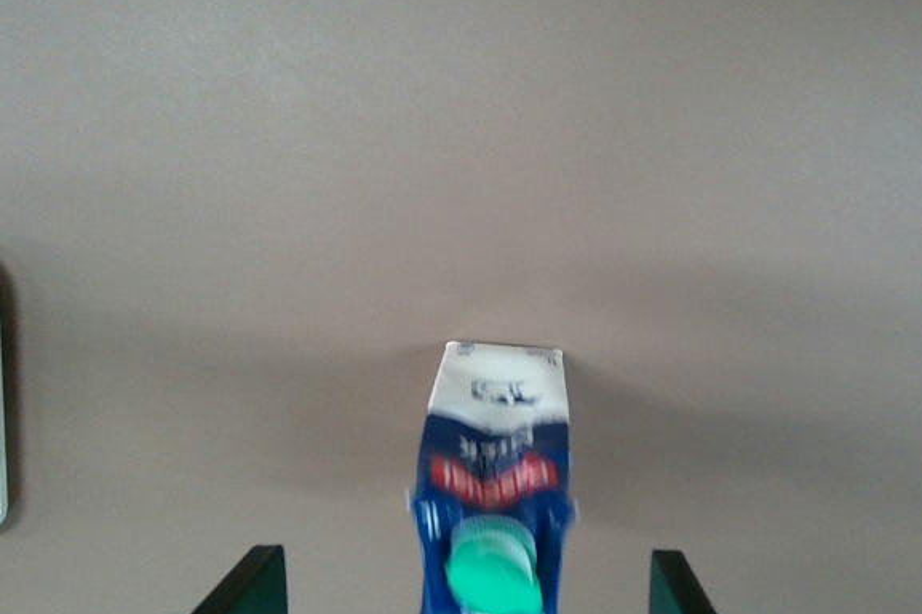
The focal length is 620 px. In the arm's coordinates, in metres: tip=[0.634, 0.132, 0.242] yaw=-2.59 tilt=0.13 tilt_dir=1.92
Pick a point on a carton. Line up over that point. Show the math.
Carton: pixel (488, 499)
Going straight down, the gripper lands at: (502, 356)
Offset right in the picture ~ -0.001 m
Offset up in the picture ~ -0.017 m
Picture right, in the arm's axes = (cos(yaw), sin(yaw)) = (cos(-2.59), sin(-2.59)) = (-0.852, -0.524)
Picture up, in the arm's axes = (-sin(yaw), cos(yaw)) = (0.524, -0.852)
Move = offset right * picture right + offset up * picture up = -0.001 * (-0.852, -0.524) + (-0.017) * (0.524, -0.852) = (-0.008, 0.015) m
Goal = tip + move = (0.634, 0.132) + (-0.008, 0.015) = (0.626, 0.147) m
Length of the move = sqrt((-0.008)**2 + 0.015**2) = 0.017 m
Already lined up (within 0.02 m)? 0.017 < 0.02, so yes
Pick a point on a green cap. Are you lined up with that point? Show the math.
Green cap: pixel (492, 574)
Going straight down, the gripper lands at: (502, 356)
Offset right in the picture ~ 0.001 m
Offset up in the picture ~ -0.032 m
Picture right, in the arm's axes = (cos(yaw), sin(yaw)) = (cos(-2.59), sin(-2.59)) = (-0.852, -0.524)
Picture up, in the arm's axes = (-sin(yaw), cos(yaw)) = (0.524, -0.852)
Move = offset right * picture right + offset up * picture up = 0.001 * (-0.852, -0.524) + (-0.032) * (0.524, -0.852) = (-0.018, 0.027) m
Goal = tip + move = (0.634, 0.132) + (-0.018, 0.027) = (0.616, 0.159) m
Length of the move = sqrt((-0.018)**2 + 0.027**2) = 0.032 m
Lined up (within 0.02 m)? 0.032 >= 0.02, so no
